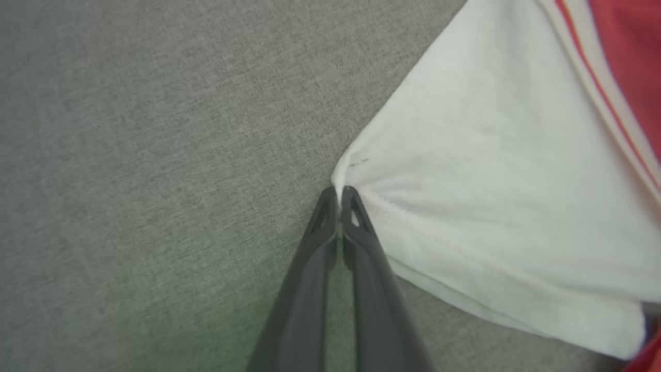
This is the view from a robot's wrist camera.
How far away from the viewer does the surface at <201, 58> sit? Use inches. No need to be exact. approximately 3 in
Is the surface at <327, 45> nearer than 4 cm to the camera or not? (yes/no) no
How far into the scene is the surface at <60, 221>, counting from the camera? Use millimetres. approximately 79 mm
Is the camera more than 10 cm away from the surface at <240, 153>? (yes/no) no
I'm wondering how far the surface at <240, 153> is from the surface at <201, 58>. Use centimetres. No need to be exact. approximately 3 cm
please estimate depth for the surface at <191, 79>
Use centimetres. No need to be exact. approximately 8 cm
